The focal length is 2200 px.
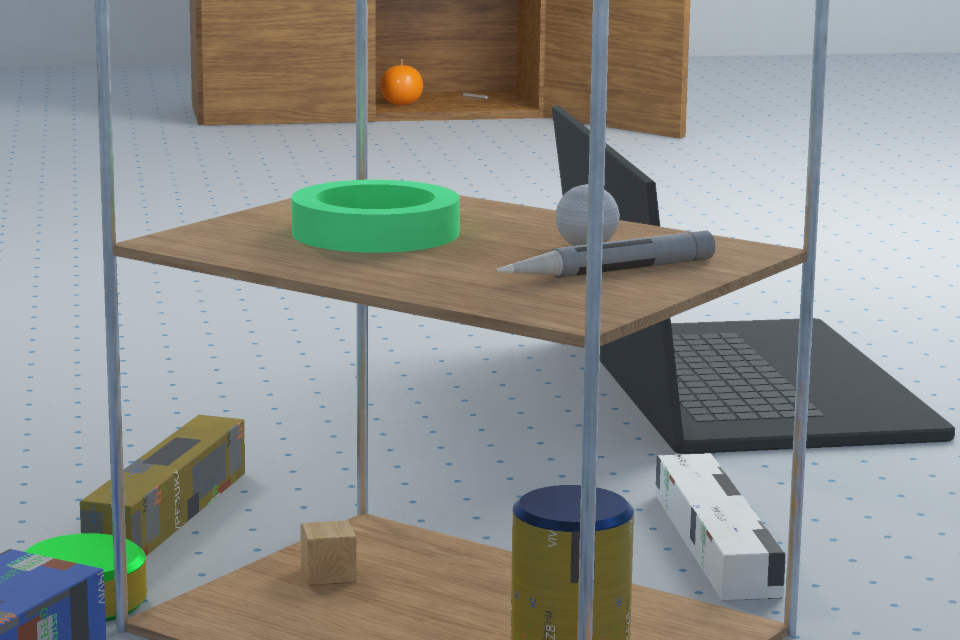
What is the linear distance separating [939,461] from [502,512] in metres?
0.379

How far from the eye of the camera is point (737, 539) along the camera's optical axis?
1.518 m

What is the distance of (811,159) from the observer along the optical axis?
1359 millimetres

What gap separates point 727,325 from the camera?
214.0 centimetres

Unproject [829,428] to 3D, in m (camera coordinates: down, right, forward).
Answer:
(0.090, 0.290, 1.830)

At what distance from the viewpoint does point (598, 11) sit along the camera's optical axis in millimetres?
1126

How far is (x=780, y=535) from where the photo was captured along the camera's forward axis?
162.1cm

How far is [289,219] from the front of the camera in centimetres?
144.5

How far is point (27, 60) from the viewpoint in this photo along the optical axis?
12.305 ft

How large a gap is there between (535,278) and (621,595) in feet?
0.660

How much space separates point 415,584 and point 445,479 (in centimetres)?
23.6

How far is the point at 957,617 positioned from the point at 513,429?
49.2cm

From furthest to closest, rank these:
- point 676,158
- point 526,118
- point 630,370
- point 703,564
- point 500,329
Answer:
point 526,118
point 676,158
point 630,370
point 703,564
point 500,329

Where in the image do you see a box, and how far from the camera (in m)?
(720, 528), 1.538 m

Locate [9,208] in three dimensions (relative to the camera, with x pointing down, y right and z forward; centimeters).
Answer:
(-13.5, -57.0, 266.8)

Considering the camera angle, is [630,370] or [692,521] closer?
[692,521]

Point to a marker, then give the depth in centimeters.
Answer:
(620,255), 131.0 centimeters

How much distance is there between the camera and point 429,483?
67.82 inches

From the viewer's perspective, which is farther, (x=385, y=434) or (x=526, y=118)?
(x=526, y=118)
